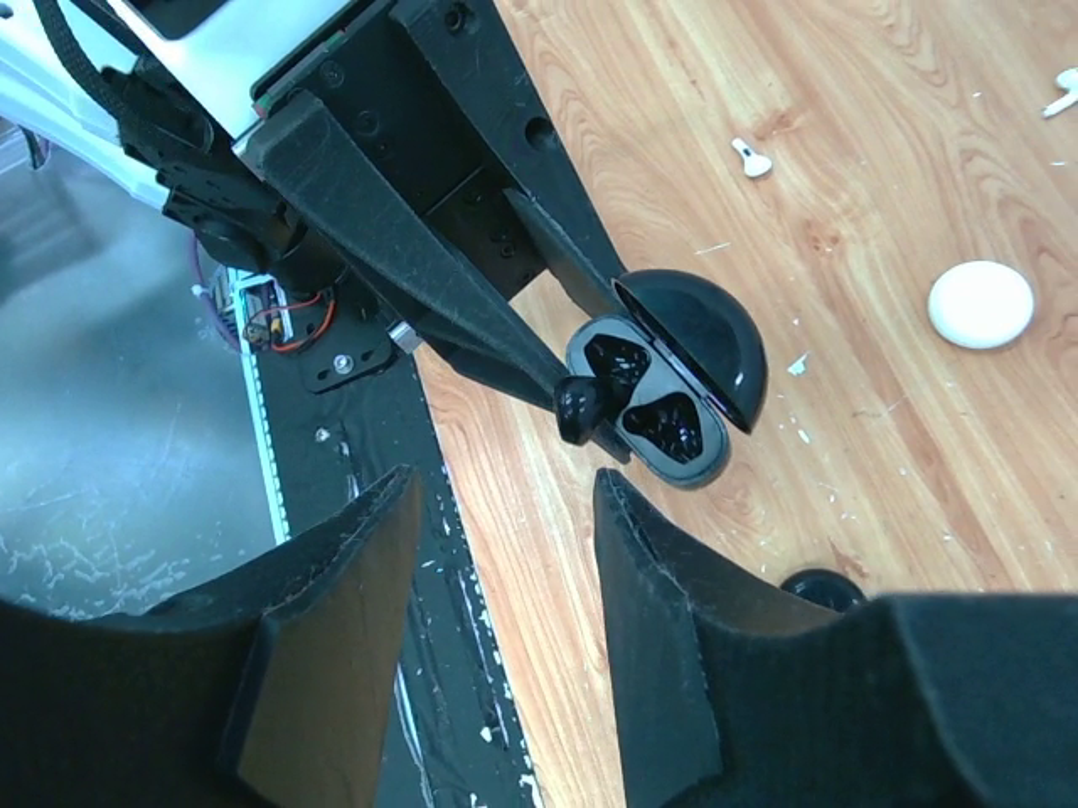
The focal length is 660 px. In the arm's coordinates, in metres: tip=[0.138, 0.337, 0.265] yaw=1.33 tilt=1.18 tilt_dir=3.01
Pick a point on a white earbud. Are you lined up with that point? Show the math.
White earbud: pixel (758, 164)
Going straight down, the gripper lands at: (628, 555)
Error right in the image ≈ 0.095 m
Error up in the image ≈ 0.245 m
Image right, in the arm's axes = (cos(yaw), sin(yaw)) = (cos(1.33), sin(1.33)) = (0.238, 0.971)
Image up, in the arm's axes = (-sin(yaw), cos(yaw)) = (-0.971, 0.238)
Move = error right × image right + error up × image up = 0.095 × (0.238, 0.971) + 0.245 × (-0.971, 0.238) = (-0.215, 0.151) m
New position = tip + move = (0.138, 0.337) + (-0.215, 0.151) = (-0.077, 0.488) m
Distance to move = √((-0.215)² + 0.151²) = 0.263 m
Lined up (within 0.02 m)? 0.263 ≥ 0.02, so no
